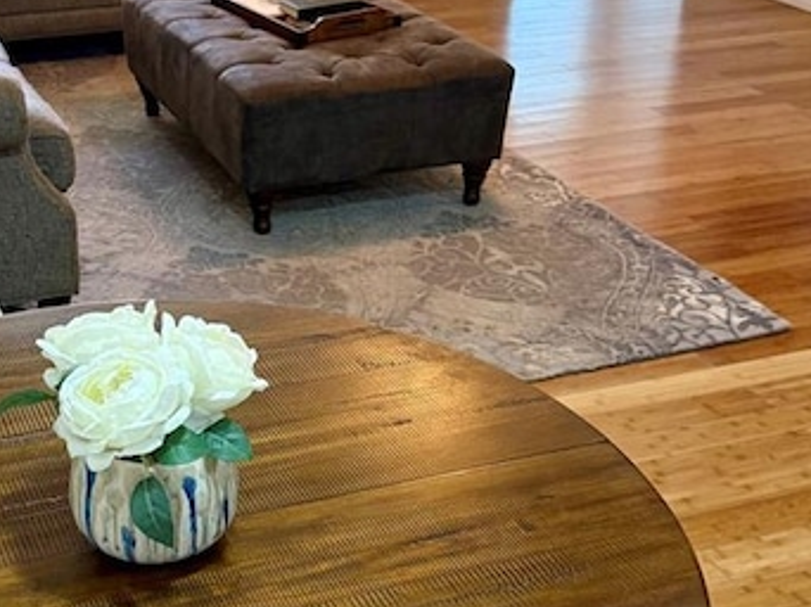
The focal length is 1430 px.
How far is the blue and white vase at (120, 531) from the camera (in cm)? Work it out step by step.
Opposite edges: (70, 509), (236, 510)
Actual size: about 15.1 cm
Size in pixels = sqrt((236 - 70)^2 + (510 - 509)^2) = 166 px
Distance from the camera = focal length * actual size / size in pixels = 1430 * 15.1 / 166 = 130.1 cm
